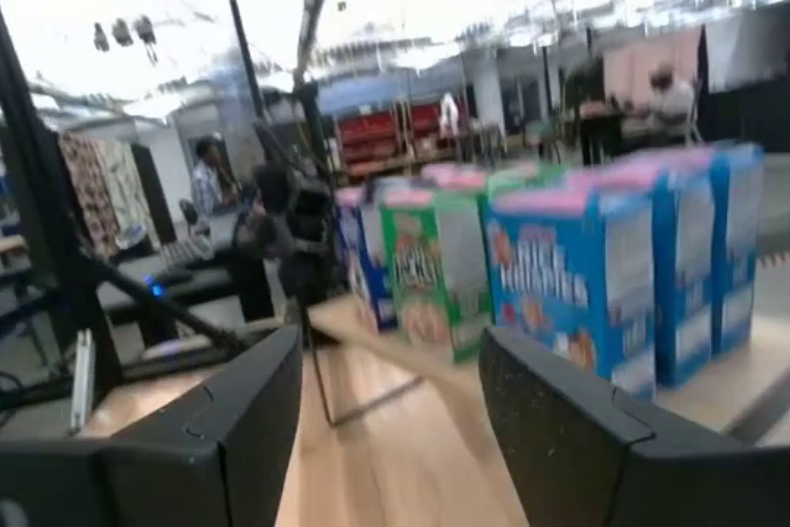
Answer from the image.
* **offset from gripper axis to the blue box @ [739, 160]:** Right by 22.4cm; up by 1.5cm.
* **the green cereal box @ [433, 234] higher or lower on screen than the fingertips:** Higher.
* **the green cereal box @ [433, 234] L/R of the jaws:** Right.
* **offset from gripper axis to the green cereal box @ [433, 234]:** Right by 5.0cm; down by 4.4cm.
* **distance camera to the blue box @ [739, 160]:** 28.3cm.
